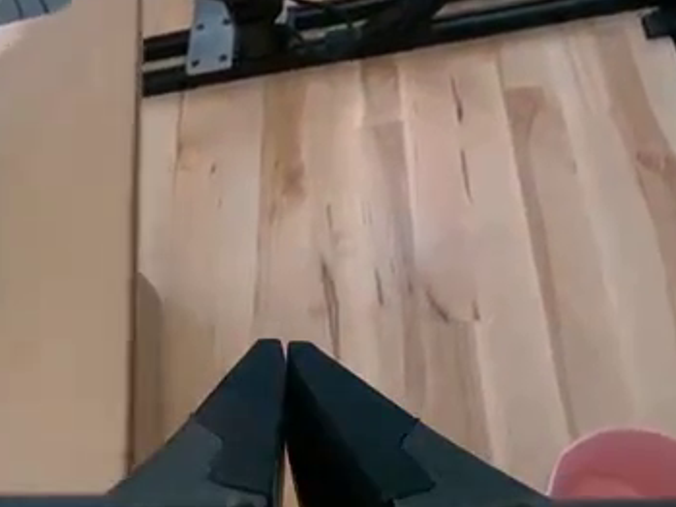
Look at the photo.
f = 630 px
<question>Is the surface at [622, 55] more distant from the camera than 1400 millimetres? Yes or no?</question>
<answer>No</answer>
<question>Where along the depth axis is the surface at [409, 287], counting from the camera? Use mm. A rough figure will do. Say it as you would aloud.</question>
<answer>Five hundred thirty-two millimetres</answer>
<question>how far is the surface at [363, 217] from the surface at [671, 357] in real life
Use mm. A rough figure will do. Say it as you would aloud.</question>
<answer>Two hundred fifty-one millimetres</answer>
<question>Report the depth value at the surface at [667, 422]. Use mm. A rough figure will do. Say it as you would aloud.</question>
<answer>Four hundred fifty-six millimetres</answer>
